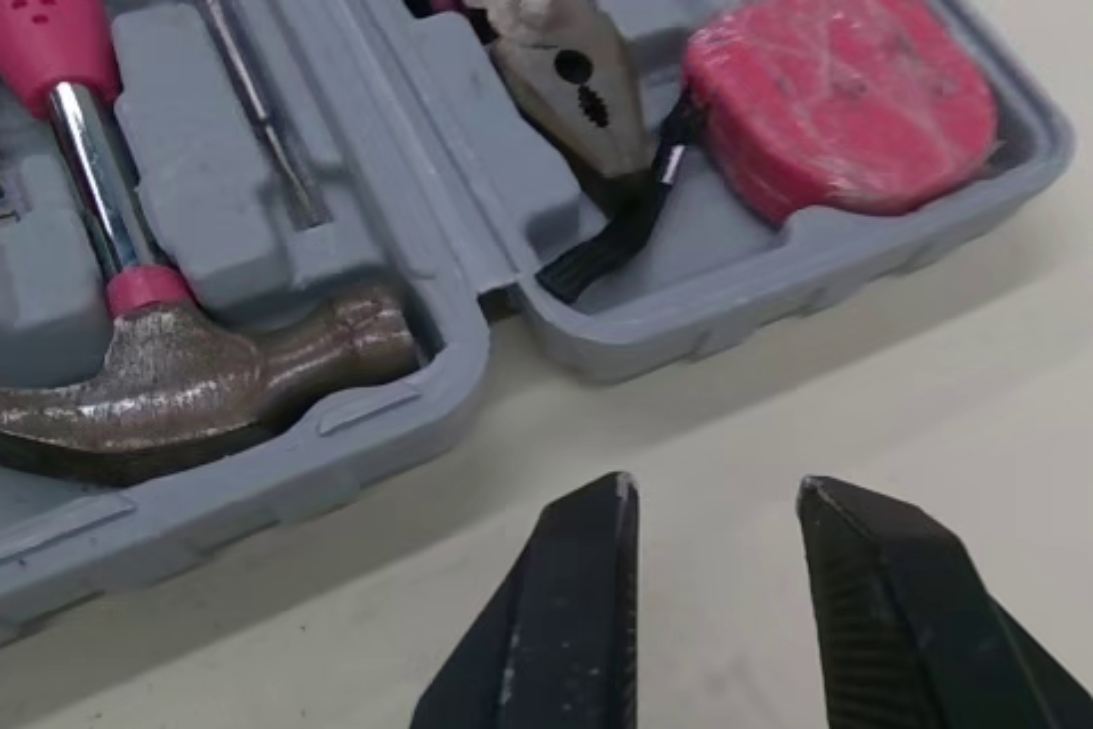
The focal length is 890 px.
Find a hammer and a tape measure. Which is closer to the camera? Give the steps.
Hammer: pixel (176, 395), depth ≈ 13.0 cm
Tape measure: pixel (848, 87), depth ≈ 17.4 cm
Comparison: 13.0 < 17.4
Answer: hammer
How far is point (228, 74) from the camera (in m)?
0.16
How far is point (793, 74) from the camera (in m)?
0.17
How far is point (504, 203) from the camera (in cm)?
15.3
